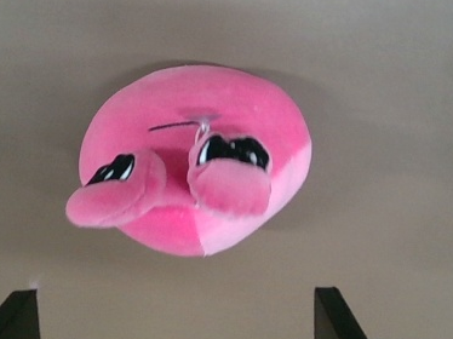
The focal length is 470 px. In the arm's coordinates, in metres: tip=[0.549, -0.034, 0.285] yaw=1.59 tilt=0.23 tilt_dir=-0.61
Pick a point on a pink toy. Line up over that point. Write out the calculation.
Pink toy: pixel (195, 154)
Spot straight below the gripper: (210, 180)
Error right in the picture ≈ -0.012 m
Error up in the picture ≈ 0.008 m
Picture right, in the arm's axes = (cos(yaw), sin(yaw)) = (cos(1.59), sin(1.59)) = (-0.019, 1.000)
Picture up, in the arm's axes = (-sin(yaw), cos(yaw)) = (-1.000, -0.019)
Move = error right × picture right + error up × picture up = -0.012 × (-0.019, 1.000) + 0.008 × (-1.000, -0.019) = (-0.008, -0.012) m
Target = tip + move = (0.549, -0.034) + (-0.008, -0.012) = (0.541, -0.046) m
Length of the move = √((-0.008)² + (-0.012)²) = 0.014 m
Lined up before moving (within 0.02 m)? 0.014 < 0.02, so yes
